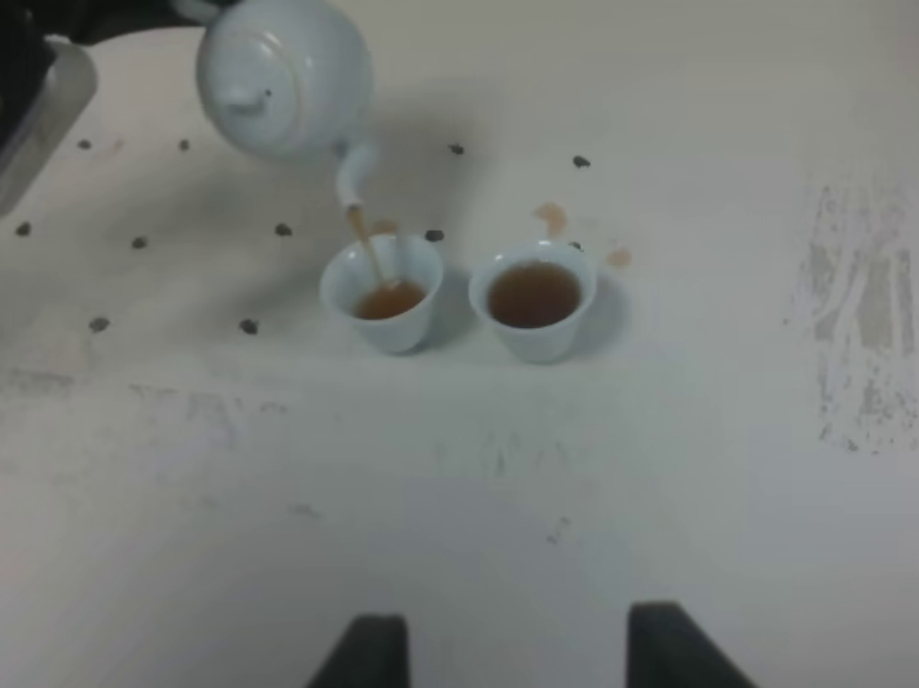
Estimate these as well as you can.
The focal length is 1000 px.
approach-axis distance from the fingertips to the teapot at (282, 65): 30.4 centimetres
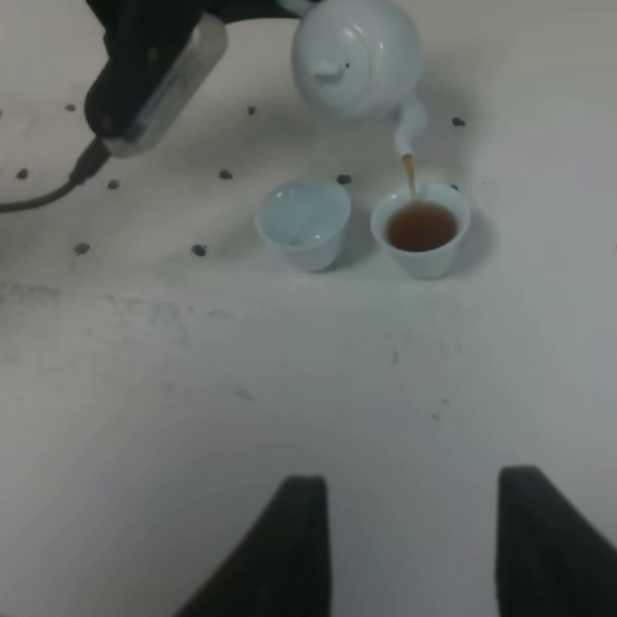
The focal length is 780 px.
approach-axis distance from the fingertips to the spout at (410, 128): 37.5 centimetres
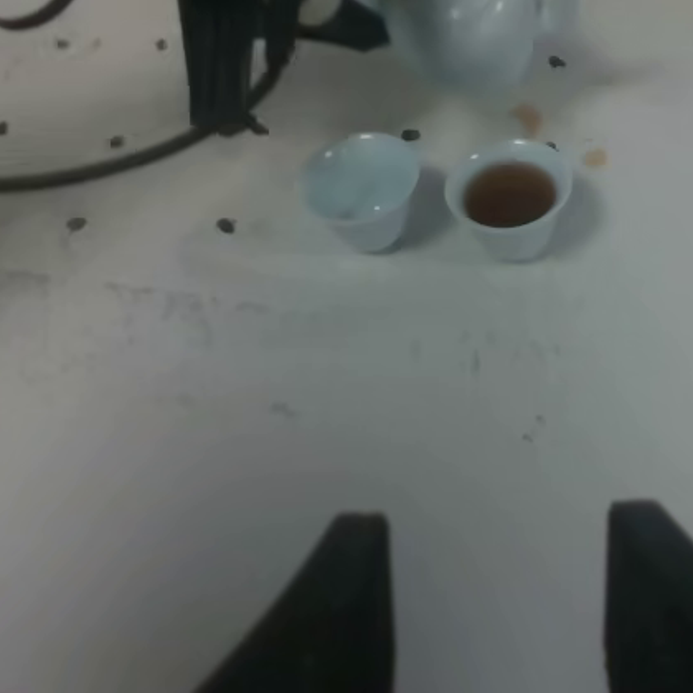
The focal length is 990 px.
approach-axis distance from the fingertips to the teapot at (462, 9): 34.8 centimetres
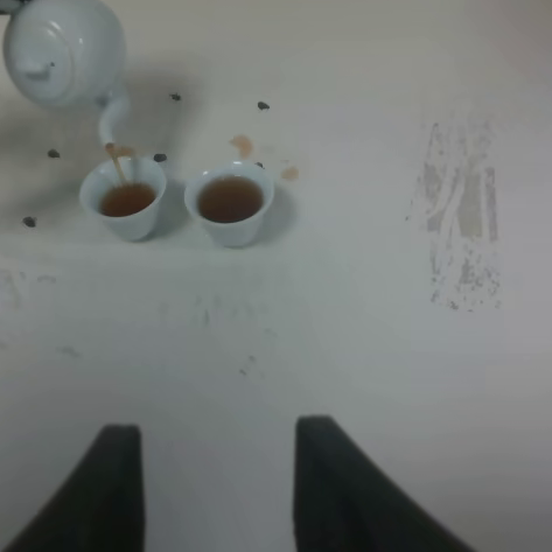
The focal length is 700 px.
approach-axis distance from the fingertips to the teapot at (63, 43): 31.8 centimetres
